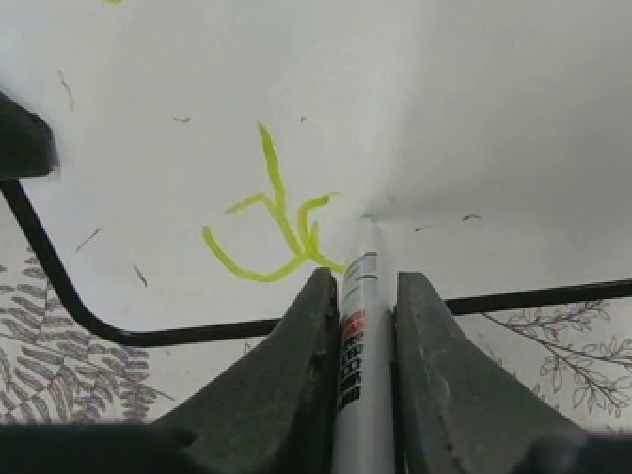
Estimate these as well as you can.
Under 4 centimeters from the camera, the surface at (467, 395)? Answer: no
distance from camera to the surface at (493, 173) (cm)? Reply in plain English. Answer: The surface at (493, 173) lies at roughly 20.1 centimeters from the camera.
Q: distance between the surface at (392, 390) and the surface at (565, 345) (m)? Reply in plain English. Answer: The direct distance between the surface at (392, 390) and the surface at (565, 345) works out to 0.141 meters.
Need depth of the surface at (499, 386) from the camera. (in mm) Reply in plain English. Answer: The surface at (499, 386) appears at a camera distance of 92 millimeters.
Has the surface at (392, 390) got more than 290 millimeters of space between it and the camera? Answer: no
